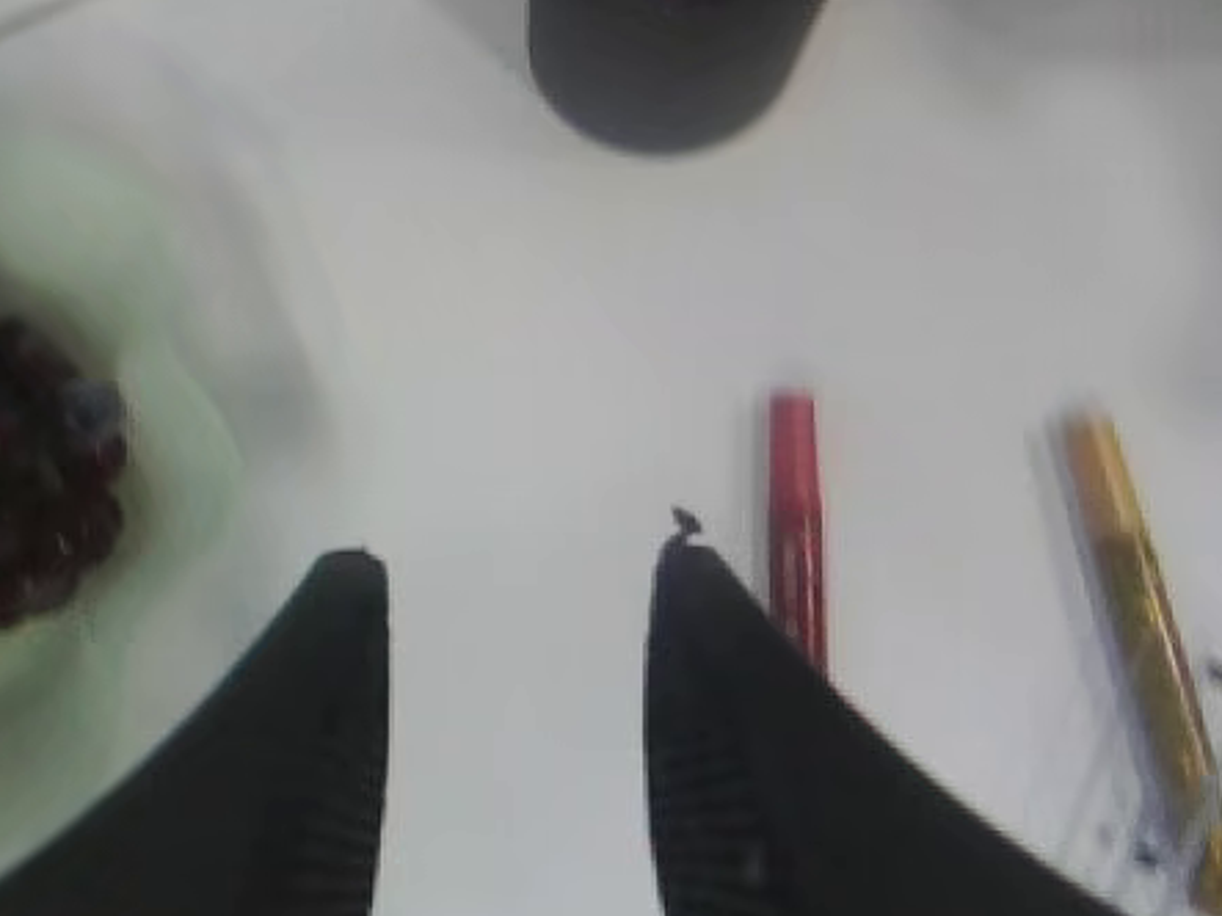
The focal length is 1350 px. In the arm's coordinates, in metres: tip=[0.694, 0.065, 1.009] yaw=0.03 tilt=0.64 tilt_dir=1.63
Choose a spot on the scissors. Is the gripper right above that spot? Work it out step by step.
Scissors: pixel (1220, 798)
Where the gripper would land: (529, 658)
Gap right in the image ≈ 0.166 m
Gap up in the image ≈ -0.031 m
Image right, in the arm's axes = (cos(yaw), sin(yaw)) = (cos(0.03), sin(0.03)) = (1.000, 0.030)
Image up, in the arm's axes = (-sin(yaw), cos(yaw)) = (-0.030, 1.000)
Move = gap right × image right + gap up × image up = 0.166 × (1.000, 0.030) + (-0.031) × (-0.030, 1.000) = (0.167, -0.026) m
Goal = tip + move = (0.694, 0.065) + (0.167, -0.026) = (0.861, 0.039) m
Length of the move = √(0.167² + (-0.026)²) = 0.169 m
Lined up (within 0.02 m)? 0.169 ≥ 0.02, so no
